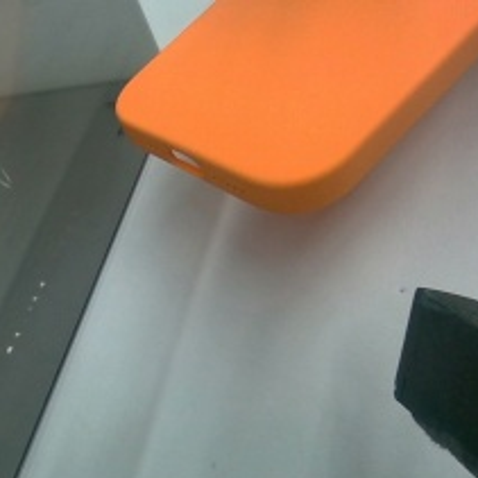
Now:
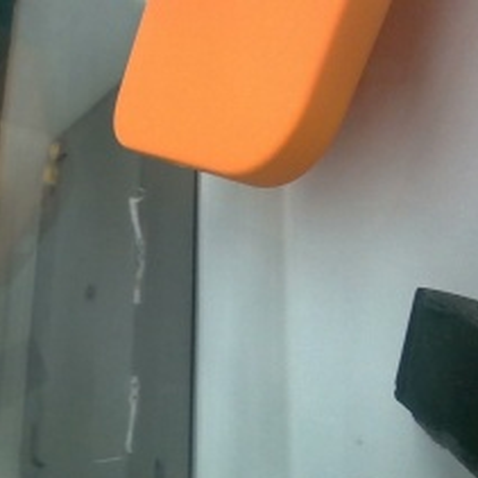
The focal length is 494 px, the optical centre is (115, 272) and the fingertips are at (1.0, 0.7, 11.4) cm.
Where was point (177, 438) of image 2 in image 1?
[18, 424]
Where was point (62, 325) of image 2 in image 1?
out of view
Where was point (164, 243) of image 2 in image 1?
[71, 240]
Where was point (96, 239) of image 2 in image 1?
out of view
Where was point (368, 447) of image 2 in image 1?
[220, 471]
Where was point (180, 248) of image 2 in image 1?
[88, 250]
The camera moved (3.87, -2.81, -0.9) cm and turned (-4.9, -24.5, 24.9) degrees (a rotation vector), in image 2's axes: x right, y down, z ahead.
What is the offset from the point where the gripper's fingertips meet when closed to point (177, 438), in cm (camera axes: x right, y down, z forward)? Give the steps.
Match in image 1: (18, 424)
Lens distortion: small
With the camera's turn undone = (18, 424) rotated by (4.9, 24.5, -24.9) degrees = (292, 364)
Parallax in x = 292 − 177 = 115 px
Pixels from centre = 292 − 115 = 177 px
Depth = (focal length × move right − pixels from centre × move ahead) / parallax = (494 × 3.87 − 177 × (-0.9)) / 115 = (1911.78 − (-159.3)) / 115 = 2071.08 / 115 = 18.0 cm
Right of the camera = (x − centre x) × depth / focal length = (177 − 115) × 18.0 / 494 = 2.3 cm
Down from the camera = (y − centre y) × depth / focal length = (438 − 272) × 18.0 / 494 = 6.0 cm
From the fingertips = (right, down, depth) − fingertips = (2.3, 6.0, 18.0) − (1.0, 0.7, 11.4) = (1.3, 5.3, 6.6) cm
Between the fingers? no
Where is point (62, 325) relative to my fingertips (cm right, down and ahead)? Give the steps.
Match in image 1: out of view, so can't triangulate
Estimated depth ≈ 28.1 cm
Right of the camera = (x − centre x) × depth / focal length = (62 − 115) × 28.1 / 494 = -3.0 cm
Down from the camera = (y − centre y) × depth / focal length = (325 − 272) × 28.1 / 494 = 3.0 cm
From the fingertips = (right, down, depth) − fingertips = (-3.0, 3.0, 28.1) − (1.0, 0.7, 11.4) = (-4.0, 2.3, 16.7) cm
Between the fingers? no
